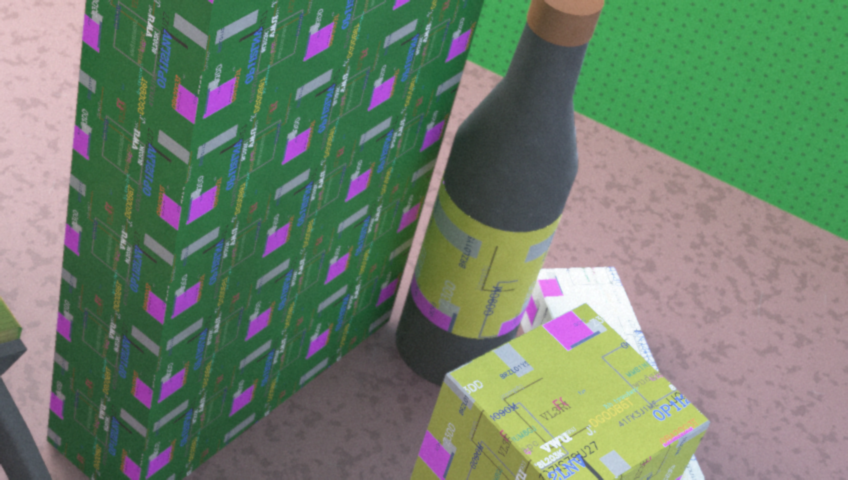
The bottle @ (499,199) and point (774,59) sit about 13.0 in from each other.
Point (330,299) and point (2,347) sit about 7.7 in from each other.
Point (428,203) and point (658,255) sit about 5.4 in from each other.
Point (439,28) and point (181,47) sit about 6.4 in from each other.
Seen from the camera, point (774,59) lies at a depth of 40.2 in.
